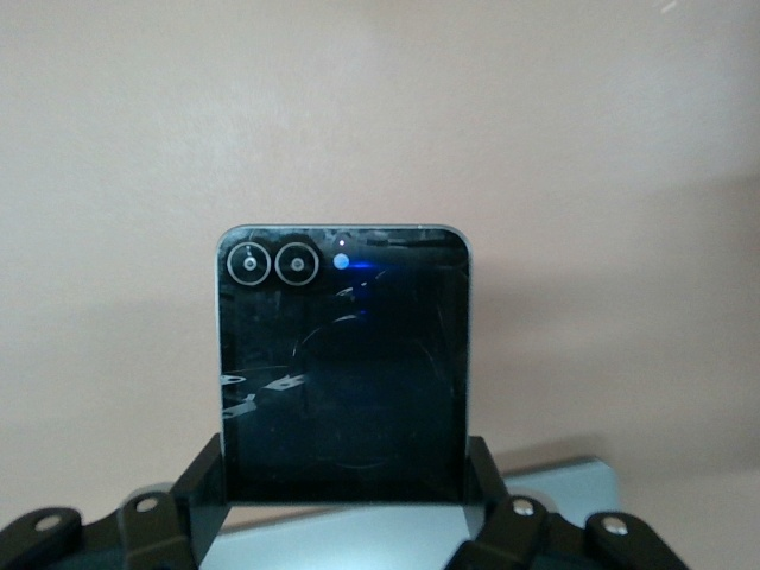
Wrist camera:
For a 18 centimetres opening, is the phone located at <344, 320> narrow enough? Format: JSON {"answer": true}
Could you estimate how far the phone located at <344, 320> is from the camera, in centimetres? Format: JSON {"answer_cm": 14}
